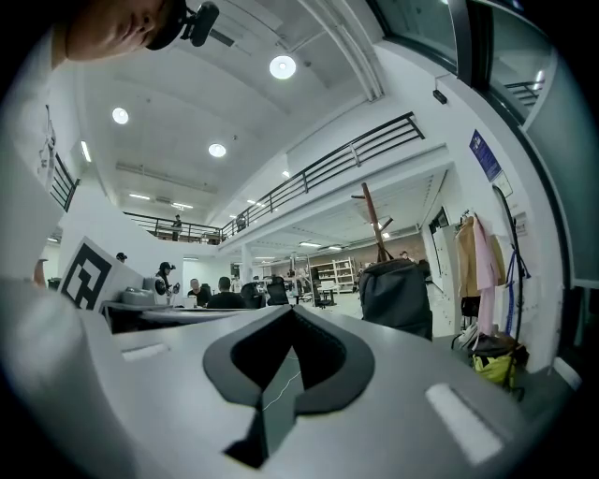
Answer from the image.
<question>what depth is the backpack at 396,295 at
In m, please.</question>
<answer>Approx. 0.49 m.</answer>
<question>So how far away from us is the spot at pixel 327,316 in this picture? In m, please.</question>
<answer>Approx. 0.09 m.</answer>
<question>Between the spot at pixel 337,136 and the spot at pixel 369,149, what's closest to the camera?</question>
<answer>The spot at pixel 369,149.</answer>
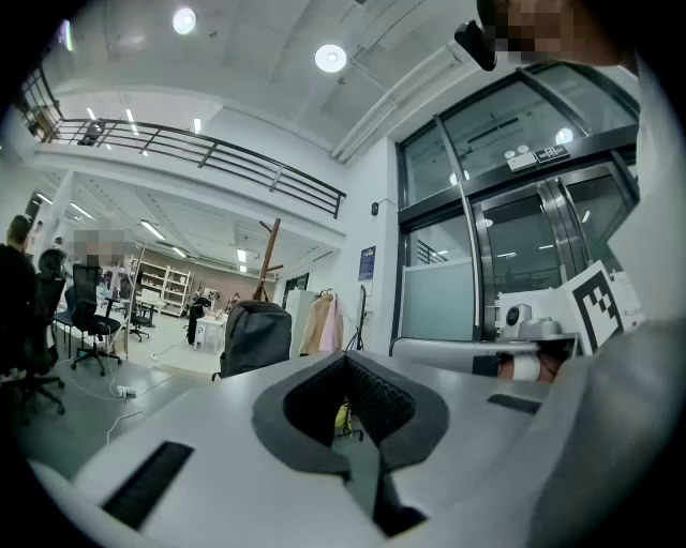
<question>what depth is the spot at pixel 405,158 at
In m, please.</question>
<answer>Approx. 2.58 m.</answer>
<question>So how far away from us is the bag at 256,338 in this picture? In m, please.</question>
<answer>Approx. 0.61 m.</answer>
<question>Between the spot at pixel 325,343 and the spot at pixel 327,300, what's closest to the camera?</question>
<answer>The spot at pixel 325,343.</answer>
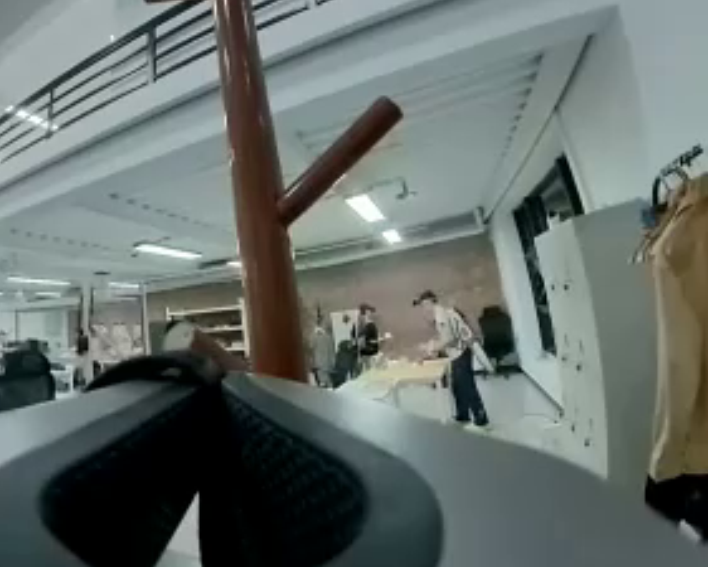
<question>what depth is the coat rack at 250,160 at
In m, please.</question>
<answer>Approx. 0.22 m.</answer>
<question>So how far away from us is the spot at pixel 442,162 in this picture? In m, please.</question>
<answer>Approx. 3.85 m.</answer>
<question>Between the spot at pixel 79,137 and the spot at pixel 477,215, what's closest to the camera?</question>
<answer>The spot at pixel 79,137.</answer>
